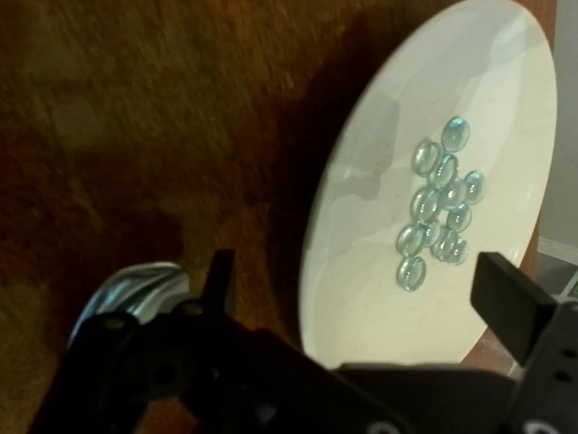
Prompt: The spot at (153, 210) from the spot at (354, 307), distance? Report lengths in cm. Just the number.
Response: 12.5

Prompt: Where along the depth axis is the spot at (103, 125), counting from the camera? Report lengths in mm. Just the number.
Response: 131

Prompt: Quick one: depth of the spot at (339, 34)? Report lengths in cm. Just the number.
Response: 18.3

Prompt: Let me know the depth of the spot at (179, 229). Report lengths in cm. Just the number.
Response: 15.9

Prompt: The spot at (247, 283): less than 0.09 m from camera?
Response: No

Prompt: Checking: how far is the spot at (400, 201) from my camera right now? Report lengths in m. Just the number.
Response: 0.234

